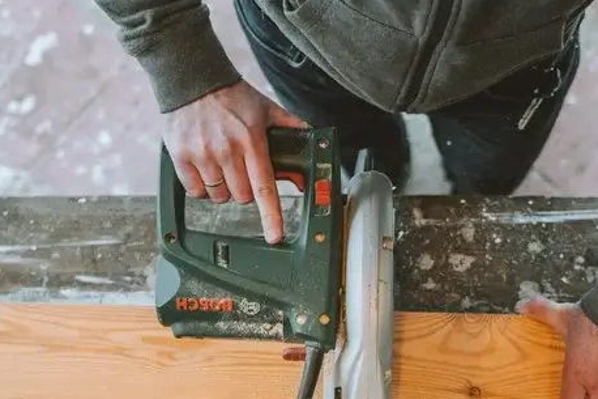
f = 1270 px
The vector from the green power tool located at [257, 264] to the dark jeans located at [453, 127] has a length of 475mm.
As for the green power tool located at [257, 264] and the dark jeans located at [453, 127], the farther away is the dark jeans.
